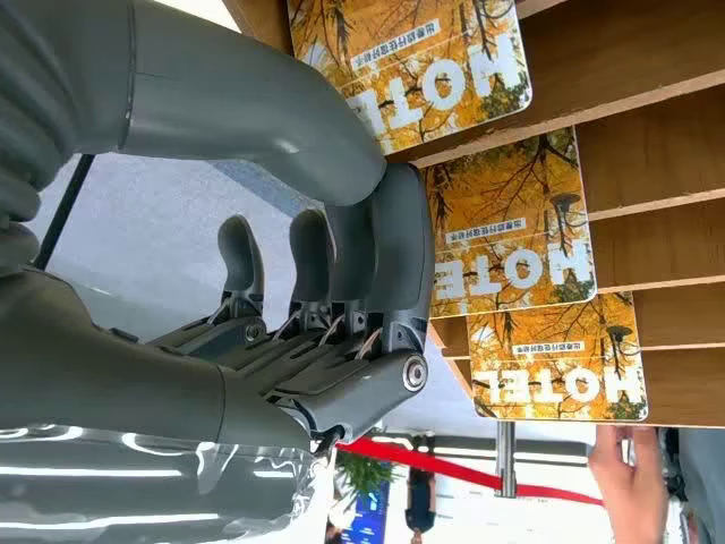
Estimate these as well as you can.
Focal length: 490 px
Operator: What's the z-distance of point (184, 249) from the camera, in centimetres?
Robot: 182.5 centimetres
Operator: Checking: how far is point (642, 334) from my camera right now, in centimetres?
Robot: 15.9 centimetres
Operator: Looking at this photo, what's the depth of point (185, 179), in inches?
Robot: 57.3 inches
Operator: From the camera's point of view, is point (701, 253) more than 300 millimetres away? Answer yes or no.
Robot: no
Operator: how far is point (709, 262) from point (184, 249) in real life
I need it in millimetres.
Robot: 1857 millimetres
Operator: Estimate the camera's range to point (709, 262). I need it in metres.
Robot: 0.132 metres
